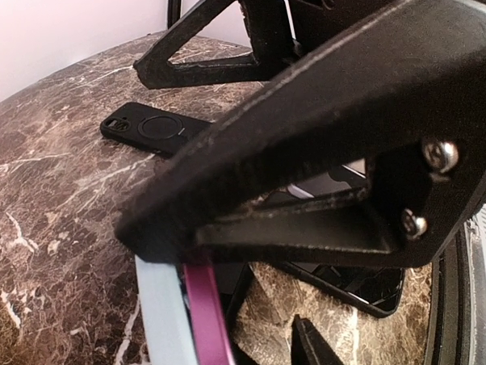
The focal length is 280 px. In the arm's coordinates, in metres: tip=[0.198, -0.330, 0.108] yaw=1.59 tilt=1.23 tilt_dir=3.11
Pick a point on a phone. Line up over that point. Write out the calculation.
Phone: at (147, 127)
Spot straight below the gripper: (248, 332)
Error right in the picture ≈ -0.108 m
Error up in the picture ≈ 0.251 m
Picture right, in the arm's axes = (cos(yaw), sin(yaw)) = (cos(1.59), sin(1.59)) = (-0.019, 1.000)
Picture up, in the arm's axes = (-sin(yaw), cos(yaw)) = (-1.000, -0.019)
Move = error right × picture right + error up × picture up = -0.108 × (-0.019, 1.000) + 0.251 × (-1.000, -0.019) = (-0.249, -0.113) m
New position = tip + move = (0.198, -0.330) + (-0.249, -0.113) = (-0.051, -0.443) m
Distance to move = √((-0.249)² + (-0.113)²) = 0.273 m
Already lined up (within 0.02 m)? 0.273 ≥ 0.02, so no
